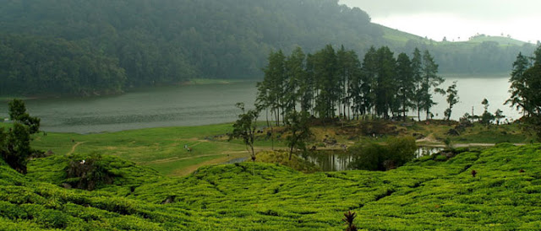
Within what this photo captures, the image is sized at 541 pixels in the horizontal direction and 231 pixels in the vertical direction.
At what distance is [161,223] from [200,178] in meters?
22.7

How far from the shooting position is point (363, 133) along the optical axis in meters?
79.2

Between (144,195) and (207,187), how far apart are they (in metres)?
5.83

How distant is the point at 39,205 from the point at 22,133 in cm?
2151

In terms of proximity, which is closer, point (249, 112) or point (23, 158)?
point (23, 158)

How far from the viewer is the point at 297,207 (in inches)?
945

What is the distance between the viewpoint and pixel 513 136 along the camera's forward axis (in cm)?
6950

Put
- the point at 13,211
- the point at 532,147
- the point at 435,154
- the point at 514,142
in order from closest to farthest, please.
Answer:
the point at 13,211 < the point at 532,147 < the point at 435,154 < the point at 514,142

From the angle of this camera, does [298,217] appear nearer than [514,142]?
Yes

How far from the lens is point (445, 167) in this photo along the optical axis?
36656mm

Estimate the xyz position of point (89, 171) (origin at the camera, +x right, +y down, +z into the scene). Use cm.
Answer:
(-1907, 591, 3897)

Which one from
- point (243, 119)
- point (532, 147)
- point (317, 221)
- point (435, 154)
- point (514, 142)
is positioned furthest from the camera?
point (514, 142)

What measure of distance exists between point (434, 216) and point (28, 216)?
770 inches

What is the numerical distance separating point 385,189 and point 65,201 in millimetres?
21395

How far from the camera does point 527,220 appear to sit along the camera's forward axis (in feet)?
56.9

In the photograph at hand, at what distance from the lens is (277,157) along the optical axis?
57.4 m

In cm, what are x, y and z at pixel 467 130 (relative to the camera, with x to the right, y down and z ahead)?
(4085, 306, 7669)

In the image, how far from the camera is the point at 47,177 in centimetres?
3881

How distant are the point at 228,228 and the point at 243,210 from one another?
16.3 feet

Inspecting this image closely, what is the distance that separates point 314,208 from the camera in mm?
23719

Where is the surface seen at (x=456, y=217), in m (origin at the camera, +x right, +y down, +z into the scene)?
(9.54, 5.28, 19.05)

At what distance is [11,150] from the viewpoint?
33.8 meters

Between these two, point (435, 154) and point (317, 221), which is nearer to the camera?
point (317, 221)
